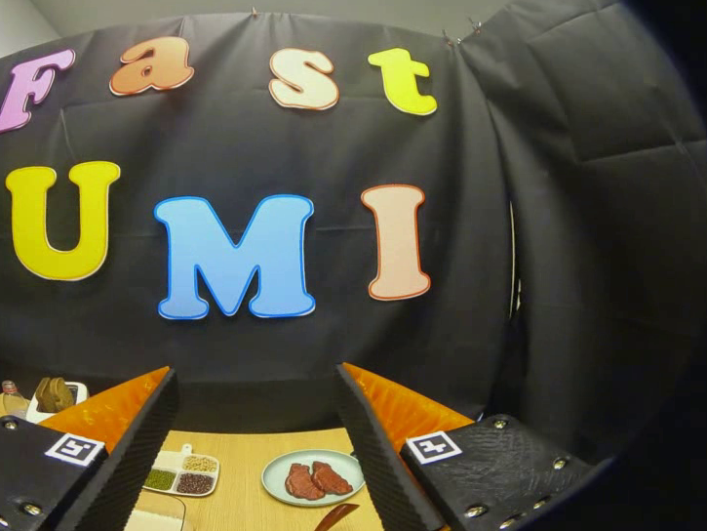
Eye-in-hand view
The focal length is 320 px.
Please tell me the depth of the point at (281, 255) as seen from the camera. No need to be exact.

About 26 inches from the camera.

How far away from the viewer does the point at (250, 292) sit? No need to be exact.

I'd estimate 25 inches.

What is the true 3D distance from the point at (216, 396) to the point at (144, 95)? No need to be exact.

34 inches or so.

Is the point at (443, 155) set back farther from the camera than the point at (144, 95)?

Yes.

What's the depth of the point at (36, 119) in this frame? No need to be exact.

Approximately 16 inches.

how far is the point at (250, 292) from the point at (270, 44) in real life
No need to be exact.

roughly 30 inches

